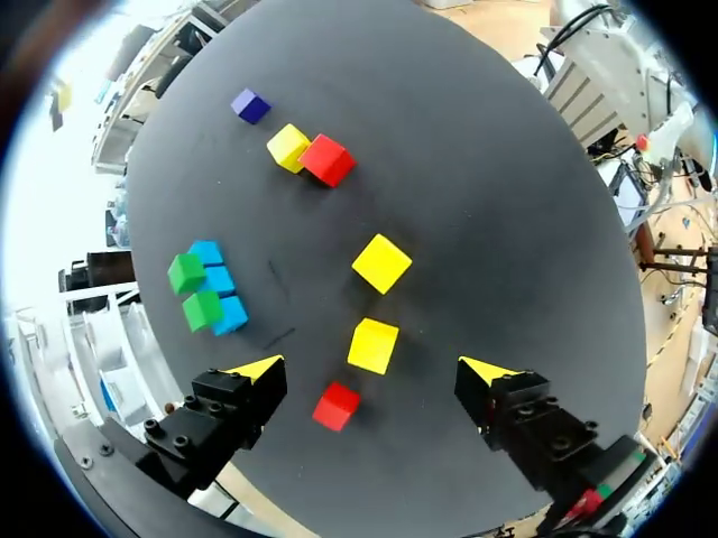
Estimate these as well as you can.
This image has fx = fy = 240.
Query: How far is the yellow cube @ (373, 345) from where the picture was taken?
A) 581 mm
B) 88 mm
C) 310 mm
D) 166 mm
Result: D
Query: How far apart, point to point, are point (348, 141) and the yellow cube @ (373, 345)?
A) 659 mm
B) 339 mm
C) 174 mm
D) 1283 mm
Result: C
Query: Give an estimate of the distance between point (560, 224) and point (295, 368).
A) 283 mm
B) 470 mm
Result: A
Query: Is it point (560, 224) or point (336, 109) that's closer to the camera?
A) point (560, 224)
B) point (336, 109)
Result: A
Query: Need depth of point (316, 122) from the camera.
A) 194 mm
B) 391 mm
Result: A
